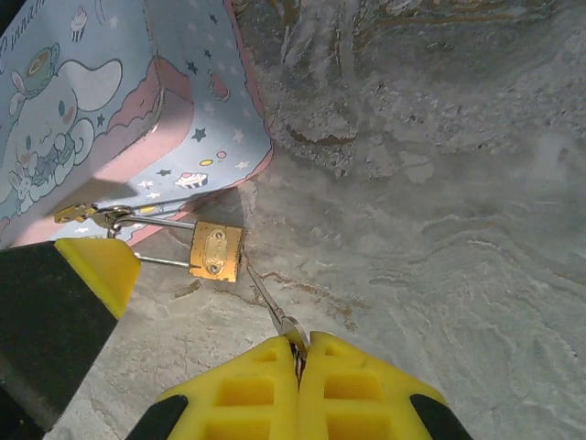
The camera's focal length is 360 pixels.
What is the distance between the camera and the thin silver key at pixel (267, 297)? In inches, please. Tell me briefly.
Looking through the camera, the thin silver key at pixel (267, 297) is about 7.2 inches away.
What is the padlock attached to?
The box's clasp
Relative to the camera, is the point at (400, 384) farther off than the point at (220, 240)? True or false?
false
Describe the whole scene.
Yellow and black gripper fingers hold a thin silver key near a brass padlock with a long shackle. The padlock is attached to the clasp of a pastel blue and pink box decorated with a white cartoon character and stars. Everything is on a grey, stone-patterned surface.
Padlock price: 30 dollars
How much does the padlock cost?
The padlock costs 30 dollars.
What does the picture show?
A gripper holding a silver key close to a brass padlock attached to a pastel cartoon box.
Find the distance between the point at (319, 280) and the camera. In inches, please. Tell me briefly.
The distance from the camera to the point at (319, 280) is 6.8 inches.
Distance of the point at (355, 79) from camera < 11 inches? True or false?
true
